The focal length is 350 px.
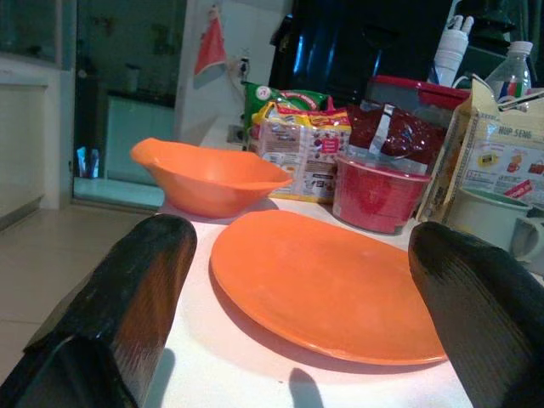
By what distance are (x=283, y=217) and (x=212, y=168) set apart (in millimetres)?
140

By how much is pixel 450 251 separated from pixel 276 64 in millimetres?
687

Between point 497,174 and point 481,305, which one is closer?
point 481,305

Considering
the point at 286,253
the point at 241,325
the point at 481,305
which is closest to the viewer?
the point at 481,305

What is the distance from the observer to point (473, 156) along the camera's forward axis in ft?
1.56

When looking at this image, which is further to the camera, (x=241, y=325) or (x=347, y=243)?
(x=347, y=243)

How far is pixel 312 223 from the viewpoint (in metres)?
0.40

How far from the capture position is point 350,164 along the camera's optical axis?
1.490 ft

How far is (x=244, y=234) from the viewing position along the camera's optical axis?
0.33m

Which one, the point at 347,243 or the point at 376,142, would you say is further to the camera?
the point at 376,142

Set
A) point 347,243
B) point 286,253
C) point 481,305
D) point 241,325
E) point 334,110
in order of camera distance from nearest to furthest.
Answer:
point 481,305
point 241,325
point 286,253
point 347,243
point 334,110

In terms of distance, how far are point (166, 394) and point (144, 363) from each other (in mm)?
112

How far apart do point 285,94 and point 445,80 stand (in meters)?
0.34

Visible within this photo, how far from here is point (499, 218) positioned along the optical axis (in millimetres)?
417

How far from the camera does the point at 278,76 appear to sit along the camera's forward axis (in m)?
0.67

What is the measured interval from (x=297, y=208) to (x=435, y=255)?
42.0 cm

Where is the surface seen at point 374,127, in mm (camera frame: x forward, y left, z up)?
(531, -157, 117)

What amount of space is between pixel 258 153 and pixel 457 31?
1.607ft

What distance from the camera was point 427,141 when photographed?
533 millimetres

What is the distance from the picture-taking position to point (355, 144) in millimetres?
544

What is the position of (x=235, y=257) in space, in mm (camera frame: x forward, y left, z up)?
(284, 31, -45)

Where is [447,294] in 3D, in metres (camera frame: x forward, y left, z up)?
(0.080, -0.041, -0.022)

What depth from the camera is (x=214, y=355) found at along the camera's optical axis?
192 millimetres
